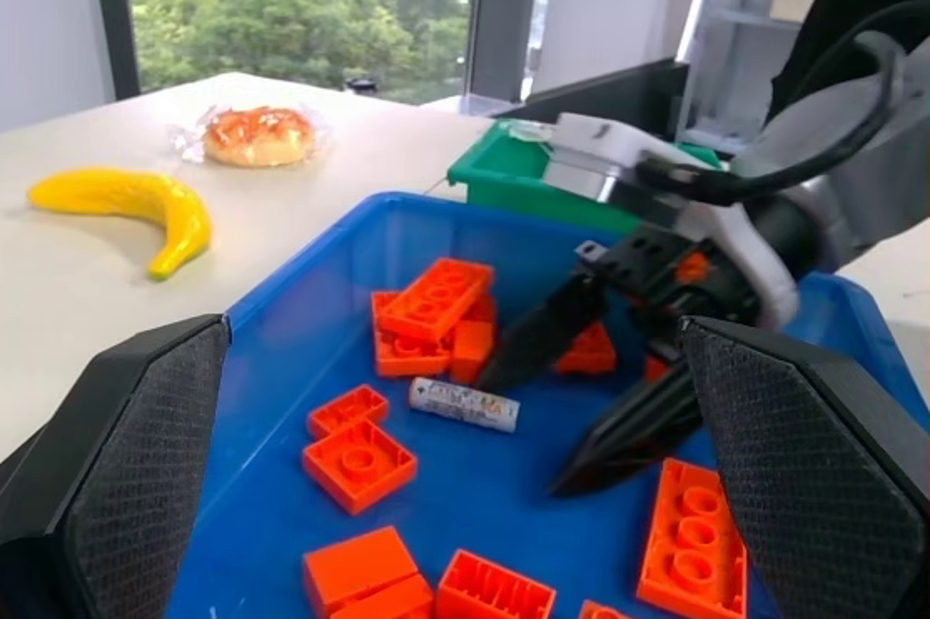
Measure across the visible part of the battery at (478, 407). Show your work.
Real span ≈ 4.7 cm
Edge pixels: (410, 390), (517, 418)
Apparent span = √((517 − 410)² + (418 − 390)²) = 111 px
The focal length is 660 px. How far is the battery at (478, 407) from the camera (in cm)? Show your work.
Depth = focal length × real span / apparent span = 660 × 4.7 / 111 = 27.9 cm
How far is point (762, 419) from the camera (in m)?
0.079
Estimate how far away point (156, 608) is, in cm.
7.1
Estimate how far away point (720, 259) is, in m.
0.229
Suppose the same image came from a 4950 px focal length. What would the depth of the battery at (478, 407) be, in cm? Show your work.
Depth = focal length × real span / apparent span = 4950 × 4.7 / 111 = 209.6 cm
